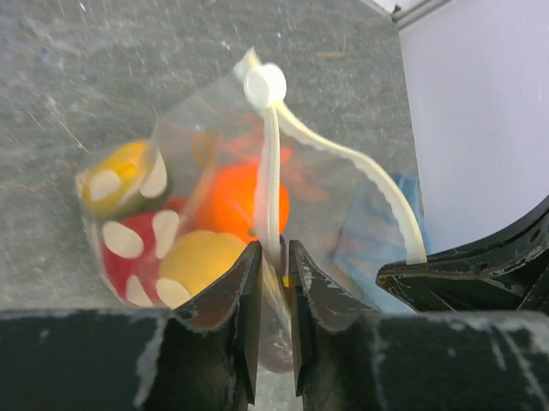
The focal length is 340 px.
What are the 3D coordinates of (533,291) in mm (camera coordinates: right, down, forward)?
(119, 40, 154)

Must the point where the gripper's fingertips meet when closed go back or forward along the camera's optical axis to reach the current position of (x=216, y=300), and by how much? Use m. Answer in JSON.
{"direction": "back", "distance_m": 0.065}

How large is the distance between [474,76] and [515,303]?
649 mm

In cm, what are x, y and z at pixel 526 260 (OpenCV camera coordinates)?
(11.6, 2.6, 15.6)

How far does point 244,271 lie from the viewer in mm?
107

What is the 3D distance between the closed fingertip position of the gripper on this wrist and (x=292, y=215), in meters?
0.319

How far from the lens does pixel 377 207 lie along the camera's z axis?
55.6cm

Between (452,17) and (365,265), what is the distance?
583 mm

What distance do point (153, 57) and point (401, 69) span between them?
568 mm

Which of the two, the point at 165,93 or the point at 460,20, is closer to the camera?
the point at 165,93

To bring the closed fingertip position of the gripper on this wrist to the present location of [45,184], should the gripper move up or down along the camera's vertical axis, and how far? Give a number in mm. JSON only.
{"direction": "up", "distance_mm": 37}

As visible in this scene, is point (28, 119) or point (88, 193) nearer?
point (88, 193)

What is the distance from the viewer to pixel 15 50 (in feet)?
0.945

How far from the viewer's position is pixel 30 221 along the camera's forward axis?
0.277m

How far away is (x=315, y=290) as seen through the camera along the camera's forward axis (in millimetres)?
91

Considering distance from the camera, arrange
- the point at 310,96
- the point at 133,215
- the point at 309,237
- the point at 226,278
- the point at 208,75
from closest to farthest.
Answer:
the point at 226,278 < the point at 133,215 < the point at 208,75 < the point at 309,237 < the point at 310,96

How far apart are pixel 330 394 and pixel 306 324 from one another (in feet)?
0.045

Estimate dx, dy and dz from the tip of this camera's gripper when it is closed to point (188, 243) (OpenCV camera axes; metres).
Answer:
(-0.054, 0.004, 0.055)

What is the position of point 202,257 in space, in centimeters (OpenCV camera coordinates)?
(-4.6, 3.1, 19.9)

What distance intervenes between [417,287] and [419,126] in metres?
0.632

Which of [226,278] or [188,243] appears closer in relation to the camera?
[226,278]

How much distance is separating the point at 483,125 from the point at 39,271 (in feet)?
2.444

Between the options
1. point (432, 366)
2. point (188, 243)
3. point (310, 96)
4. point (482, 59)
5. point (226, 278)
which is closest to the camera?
point (432, 366)

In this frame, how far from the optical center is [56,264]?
0.285 m

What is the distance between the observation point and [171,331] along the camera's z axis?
3.5 centimetres

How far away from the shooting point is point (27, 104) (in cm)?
28.8

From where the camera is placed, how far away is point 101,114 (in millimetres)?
326
